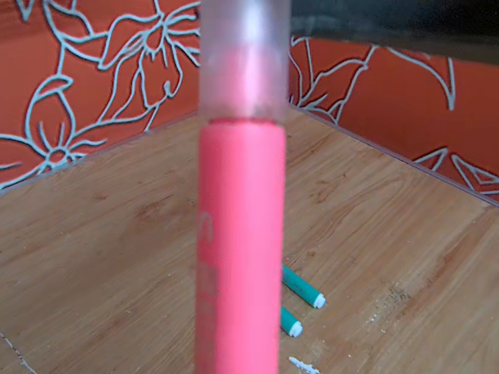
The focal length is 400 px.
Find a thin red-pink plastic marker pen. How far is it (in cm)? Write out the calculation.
Position in the image: (244, 19)
Opposite edges: (198, 260), (281, 262)
Apparent size = sqrt((281 - 198)^2 + (262 - 260)^2) = 83 px
Real size: about 1.4 cm
Depth = focal length * real size / apparent size = 400 * 1.4 / 83 = 6.7 cm
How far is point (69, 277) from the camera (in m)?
0.434
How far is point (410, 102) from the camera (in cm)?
68.0
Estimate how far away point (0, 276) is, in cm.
43.2
